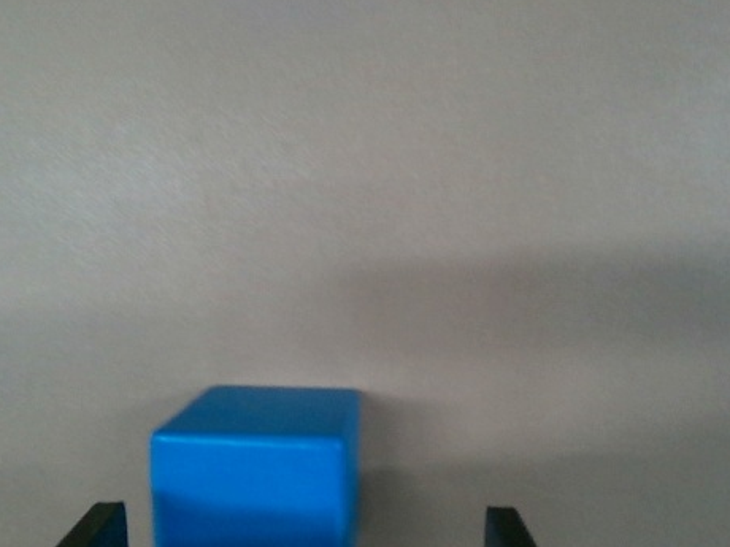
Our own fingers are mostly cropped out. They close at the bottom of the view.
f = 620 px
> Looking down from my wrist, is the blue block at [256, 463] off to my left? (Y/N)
Y
